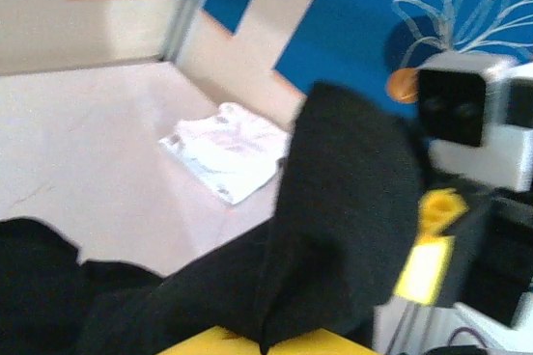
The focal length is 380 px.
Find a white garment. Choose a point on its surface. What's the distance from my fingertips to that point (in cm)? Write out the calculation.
Where the fingertips would meet: pixel (266, 334), depth ≈ 9.4 cm
White garment: pixel (233, 150), depth ≈ 62.8 cm
Ahead = object depth − fingertip depth = 62.8 − 9.4 = 53.4 cm
Right of the fingertips ≈ -4.6 cm
Down from the fingertips ≈ -10.6 cm
Straight-line distance = √(ahead² + right² + down²) = √(53.4² + (-4.6)² + (-10.6)²) = 54.6 cm
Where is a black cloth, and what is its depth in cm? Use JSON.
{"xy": [45, 328], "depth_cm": 32.5}
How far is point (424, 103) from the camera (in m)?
0.21
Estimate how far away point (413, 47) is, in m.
0.62
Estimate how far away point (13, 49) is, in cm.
58.3
